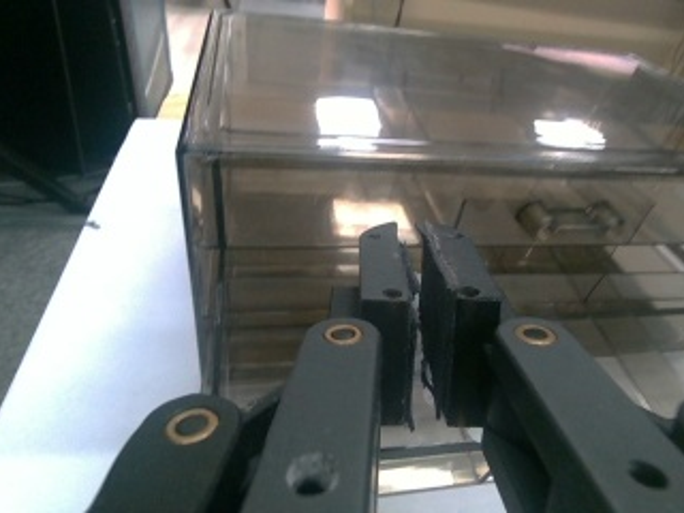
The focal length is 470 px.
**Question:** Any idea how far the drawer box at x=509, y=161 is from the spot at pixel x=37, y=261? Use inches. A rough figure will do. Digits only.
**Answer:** 49

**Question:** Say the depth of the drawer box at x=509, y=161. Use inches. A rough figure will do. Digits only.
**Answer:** 5

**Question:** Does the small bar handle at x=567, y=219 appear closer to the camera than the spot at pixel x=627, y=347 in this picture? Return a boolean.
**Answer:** true

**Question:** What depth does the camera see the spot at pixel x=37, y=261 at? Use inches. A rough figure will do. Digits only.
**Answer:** 44

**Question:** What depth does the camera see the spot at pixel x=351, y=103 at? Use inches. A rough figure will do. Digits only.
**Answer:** 6

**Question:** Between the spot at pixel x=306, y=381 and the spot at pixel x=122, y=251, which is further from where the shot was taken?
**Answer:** spot at pixel x=122, y=251

